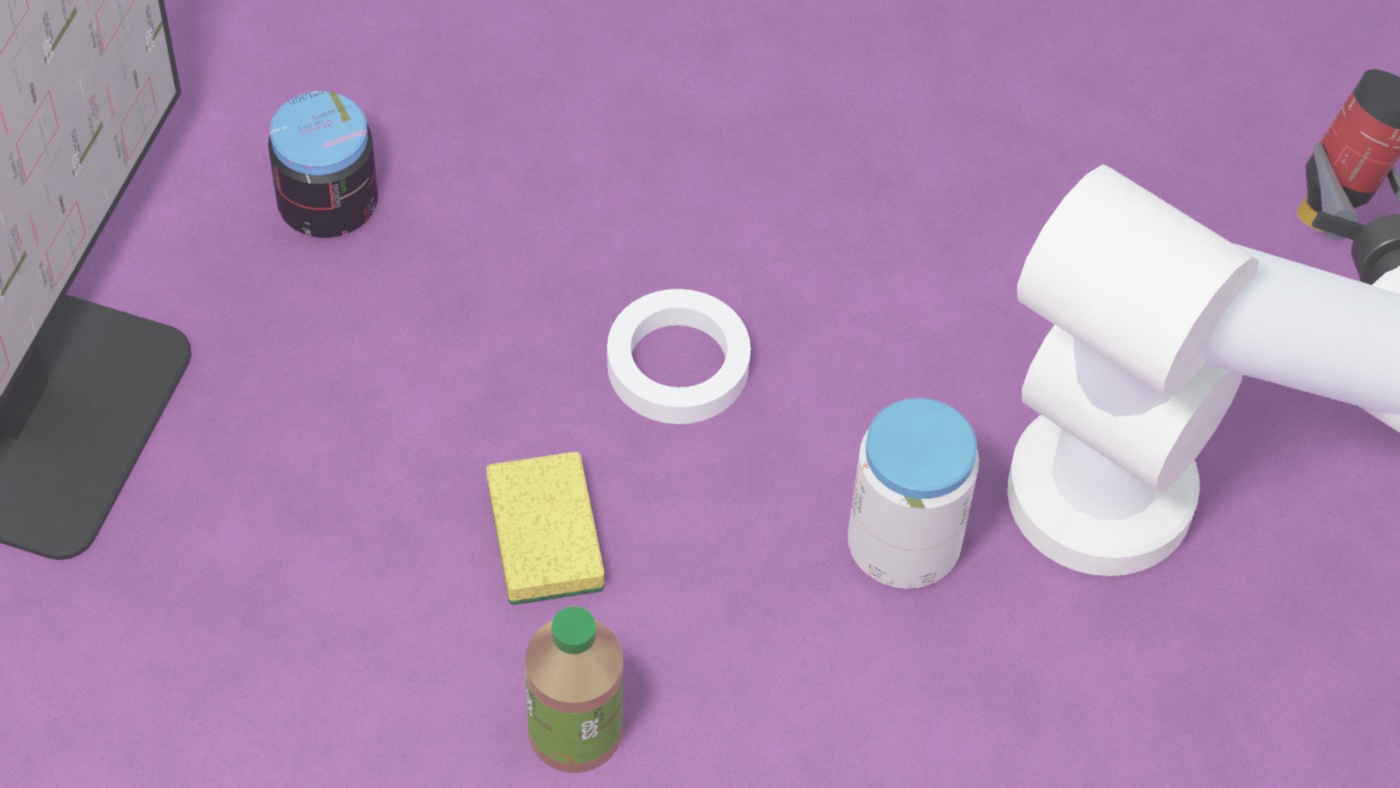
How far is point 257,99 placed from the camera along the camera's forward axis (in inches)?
92.11

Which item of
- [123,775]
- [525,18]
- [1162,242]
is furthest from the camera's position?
[525,18]

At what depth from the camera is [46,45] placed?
1.955 metres

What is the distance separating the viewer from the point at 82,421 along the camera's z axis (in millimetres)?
2146

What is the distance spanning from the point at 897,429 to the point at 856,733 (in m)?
0.223

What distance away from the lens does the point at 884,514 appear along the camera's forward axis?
2.019 m

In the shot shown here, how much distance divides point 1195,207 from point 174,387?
83.9 cm

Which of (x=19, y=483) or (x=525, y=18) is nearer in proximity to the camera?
(x=19, y=483)

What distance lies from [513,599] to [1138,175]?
65.2cm

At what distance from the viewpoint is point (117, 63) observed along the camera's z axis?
6.848ft

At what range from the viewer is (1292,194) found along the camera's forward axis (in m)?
2.318

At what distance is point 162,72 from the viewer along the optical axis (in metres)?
2.179

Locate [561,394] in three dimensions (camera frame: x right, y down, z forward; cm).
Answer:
(-10.8, 0.0, 218.6)

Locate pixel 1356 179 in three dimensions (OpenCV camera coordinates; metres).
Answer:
(0.510, -0.167, 2.181)

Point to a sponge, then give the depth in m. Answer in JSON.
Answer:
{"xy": [545, 528], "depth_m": 2.087}

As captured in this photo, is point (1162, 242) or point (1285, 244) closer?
point (1162, 242)

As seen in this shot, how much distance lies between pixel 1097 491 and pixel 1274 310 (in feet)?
0.843

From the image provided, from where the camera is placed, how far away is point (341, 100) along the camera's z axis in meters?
2.218
